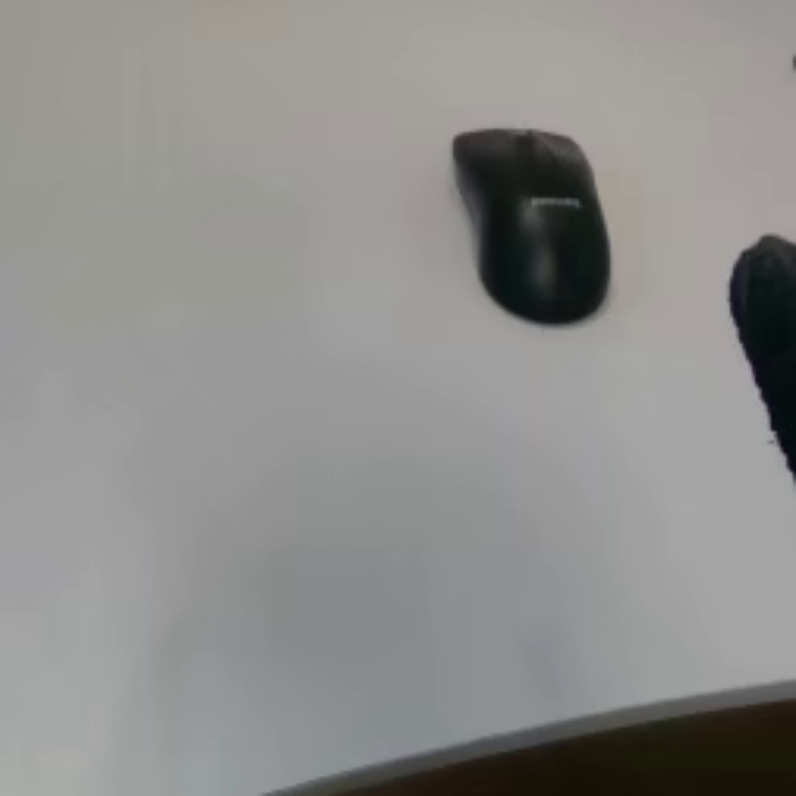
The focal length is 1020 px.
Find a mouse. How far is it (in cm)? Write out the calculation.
Pixel: (520, 168)
Edge pixels: (477, 237), (600, 209)
Apparent size = √((600 − 477)² + (237 − 209)²) = 126 px
Actual size ≈ 5.1 cm
Depth = focal length × actual size / apparent size = 1020 × 5.1 / 126 = 41.3 cm
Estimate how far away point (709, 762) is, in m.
0.303
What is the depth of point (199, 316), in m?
0.408
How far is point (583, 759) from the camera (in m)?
0.299
